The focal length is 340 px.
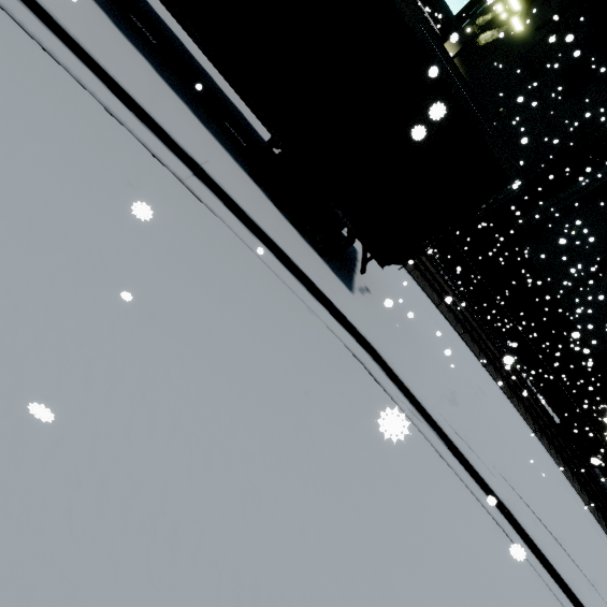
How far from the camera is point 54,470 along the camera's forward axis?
2162 millimetres

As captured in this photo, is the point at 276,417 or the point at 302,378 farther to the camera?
the point at 302,378

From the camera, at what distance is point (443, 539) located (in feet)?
17.5

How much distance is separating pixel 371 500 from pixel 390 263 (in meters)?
4.34

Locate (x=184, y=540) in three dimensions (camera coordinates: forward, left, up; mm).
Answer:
(2528, 894, -1774)

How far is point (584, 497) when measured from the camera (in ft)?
55.1

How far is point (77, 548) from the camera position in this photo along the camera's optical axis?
2.06m

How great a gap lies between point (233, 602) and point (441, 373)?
8021 millimetres

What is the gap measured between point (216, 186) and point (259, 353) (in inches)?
117

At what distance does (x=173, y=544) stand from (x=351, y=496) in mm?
2453

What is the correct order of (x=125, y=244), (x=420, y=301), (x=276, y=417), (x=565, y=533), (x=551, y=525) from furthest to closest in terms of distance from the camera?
1. (x=420, y=301)
2. (x=565, y=533)
3. (x=551, y=525)
4. (x=276, y=417)
5. (x=125, y=244)

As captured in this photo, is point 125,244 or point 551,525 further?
point 551,525

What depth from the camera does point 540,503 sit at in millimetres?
9799

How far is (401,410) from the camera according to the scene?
6.77 meters

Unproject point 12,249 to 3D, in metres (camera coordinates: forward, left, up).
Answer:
(2.73, 2.38, 0.44)

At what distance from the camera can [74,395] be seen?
8.19ft

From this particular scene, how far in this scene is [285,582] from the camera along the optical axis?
2977 mm

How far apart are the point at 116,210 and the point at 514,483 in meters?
10.6

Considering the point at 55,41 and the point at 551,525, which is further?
the point at 551,525

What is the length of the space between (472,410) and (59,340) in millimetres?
10000

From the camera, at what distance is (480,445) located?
8.53 m

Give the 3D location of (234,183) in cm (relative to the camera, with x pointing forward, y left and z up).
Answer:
(606, 123, 213)

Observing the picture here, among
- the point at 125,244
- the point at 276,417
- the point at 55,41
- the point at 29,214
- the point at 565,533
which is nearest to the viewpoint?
the point at 29,214
